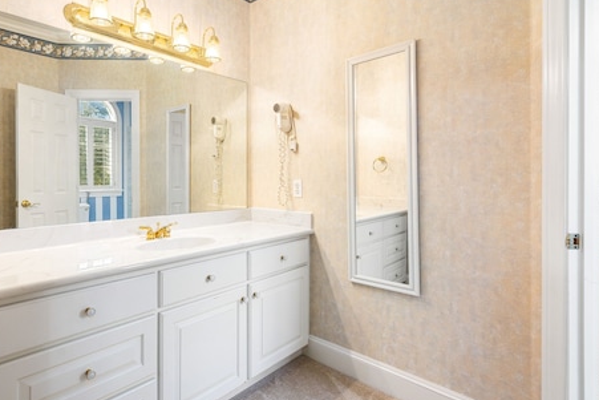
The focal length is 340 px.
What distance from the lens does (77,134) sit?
63.6 inches

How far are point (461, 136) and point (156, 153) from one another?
64.6 inches

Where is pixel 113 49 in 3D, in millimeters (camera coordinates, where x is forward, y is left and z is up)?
(1719, 1020, 821)

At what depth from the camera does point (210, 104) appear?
2.27 metres

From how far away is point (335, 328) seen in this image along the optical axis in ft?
7.31

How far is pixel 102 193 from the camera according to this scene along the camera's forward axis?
173 cm

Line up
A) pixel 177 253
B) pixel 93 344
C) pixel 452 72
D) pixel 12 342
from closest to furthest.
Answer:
pixel 12 342
pixel 93 344
pixel 177 253
pixel 452 72

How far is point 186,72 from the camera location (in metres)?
2.10

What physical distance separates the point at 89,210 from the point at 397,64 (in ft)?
5.92

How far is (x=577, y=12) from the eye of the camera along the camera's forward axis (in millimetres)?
1350

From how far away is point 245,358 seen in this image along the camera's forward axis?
1.84 metres

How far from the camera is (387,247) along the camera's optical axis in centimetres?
200

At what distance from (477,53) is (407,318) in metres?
1.35

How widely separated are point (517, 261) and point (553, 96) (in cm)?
69

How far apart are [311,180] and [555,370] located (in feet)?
4.66

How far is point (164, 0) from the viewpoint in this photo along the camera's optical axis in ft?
6.34

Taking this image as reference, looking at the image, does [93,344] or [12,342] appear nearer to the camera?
[12,342]

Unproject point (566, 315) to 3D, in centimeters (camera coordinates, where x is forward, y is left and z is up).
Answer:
(142, -95, -41)

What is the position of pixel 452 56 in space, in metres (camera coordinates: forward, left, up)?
(1.72, -0.71, 0.69)

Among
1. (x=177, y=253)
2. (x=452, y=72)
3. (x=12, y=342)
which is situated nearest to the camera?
(x=12, y=342)

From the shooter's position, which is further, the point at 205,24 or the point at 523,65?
the point at 205,24

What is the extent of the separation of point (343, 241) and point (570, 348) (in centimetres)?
108

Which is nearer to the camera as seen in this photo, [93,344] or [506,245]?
[93,344]
